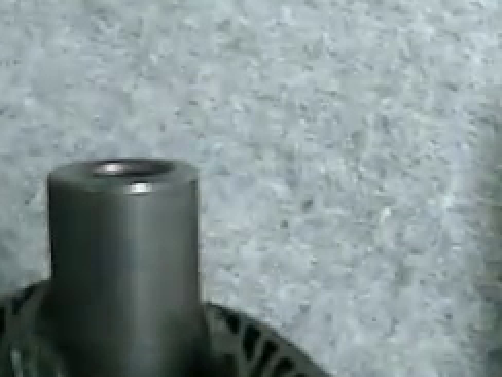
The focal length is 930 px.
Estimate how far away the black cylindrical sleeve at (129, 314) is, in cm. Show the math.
Physical size ≈ 2.0 cm
Opposite edges: (49, 320), (205, 309)
Size in pixels = √((205 − 49)² + (320 − 309)²) = 156 px
Distance from the camera = focal length × physical size / size in pixels = 930 × 2.0 / 156 = 11.9 cm
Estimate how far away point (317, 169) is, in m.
0.235
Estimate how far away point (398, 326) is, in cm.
21.2
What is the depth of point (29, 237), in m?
0.201
